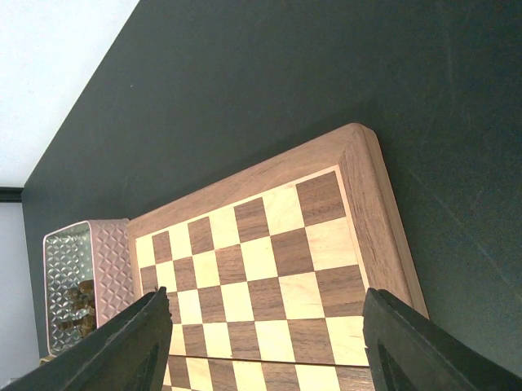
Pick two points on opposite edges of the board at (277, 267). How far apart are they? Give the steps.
True size ≈ 14.8 cm
Opposite edges: (237, 174), (321, 365)
Size in pixels = √((321 − 237)² + (365 − 174)²) = 209 px
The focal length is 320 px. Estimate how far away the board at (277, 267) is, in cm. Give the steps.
Depth = focal length × true size ÷ size in pixels = 320 × 14.8 ÷ 209 = 22.7 cm
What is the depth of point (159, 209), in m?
0.324
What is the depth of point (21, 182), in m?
0.771
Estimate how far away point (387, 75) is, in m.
0.206
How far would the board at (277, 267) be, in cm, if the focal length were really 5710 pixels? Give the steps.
Depth = focal length × true size ÷ size in pixels = 5710 × 14.8 ÷ 209 = 404.3 cm
